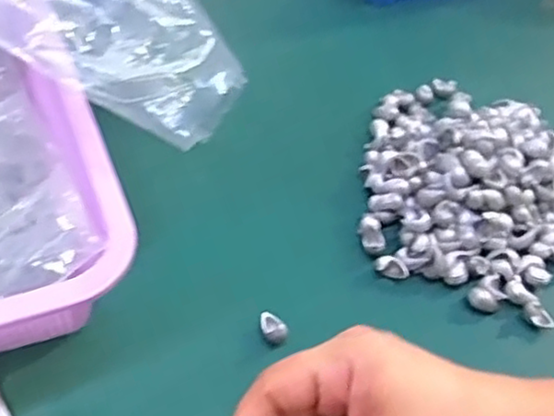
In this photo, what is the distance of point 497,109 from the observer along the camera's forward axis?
0.519 metres

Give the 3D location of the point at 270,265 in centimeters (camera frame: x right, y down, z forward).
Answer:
(-0.5, 3.8, 42.1)

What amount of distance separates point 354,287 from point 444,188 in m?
0.092

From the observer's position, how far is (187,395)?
349 millimetres

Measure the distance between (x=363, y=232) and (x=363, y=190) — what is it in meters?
0.042

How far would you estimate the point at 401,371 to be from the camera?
0.803 ft

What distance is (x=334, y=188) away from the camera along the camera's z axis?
1.548 feet

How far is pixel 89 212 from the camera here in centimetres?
33.2

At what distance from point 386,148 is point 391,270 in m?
0.100

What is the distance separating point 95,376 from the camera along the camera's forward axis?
0.348m

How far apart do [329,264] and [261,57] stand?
223 mm

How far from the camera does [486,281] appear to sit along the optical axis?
0.416 m

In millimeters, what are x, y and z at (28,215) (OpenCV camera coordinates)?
(-131, 5, 347)

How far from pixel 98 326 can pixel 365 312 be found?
15.8 centimetres

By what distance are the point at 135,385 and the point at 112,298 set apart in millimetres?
60

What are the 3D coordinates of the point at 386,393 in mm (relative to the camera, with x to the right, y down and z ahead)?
(41, 69, 240)

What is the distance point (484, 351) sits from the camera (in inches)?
15.68

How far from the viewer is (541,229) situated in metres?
0.443
